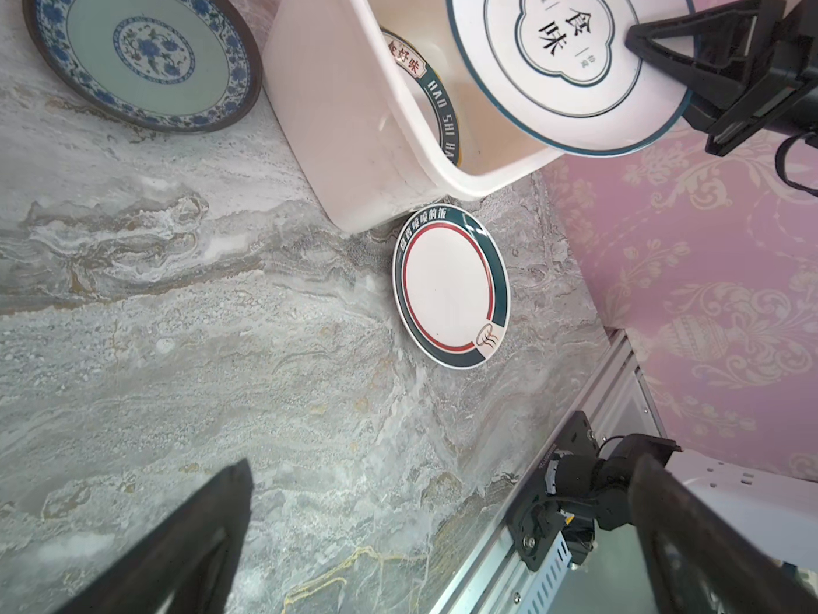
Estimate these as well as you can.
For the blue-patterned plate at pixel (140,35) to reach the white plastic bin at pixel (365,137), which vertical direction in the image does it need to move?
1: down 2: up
1: down

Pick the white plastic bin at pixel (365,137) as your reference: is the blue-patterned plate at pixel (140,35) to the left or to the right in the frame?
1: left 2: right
1: left

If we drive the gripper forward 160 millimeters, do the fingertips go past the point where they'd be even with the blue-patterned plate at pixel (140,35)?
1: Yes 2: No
2: No

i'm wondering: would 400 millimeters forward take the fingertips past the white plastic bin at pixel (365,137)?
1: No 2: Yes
2: Yes

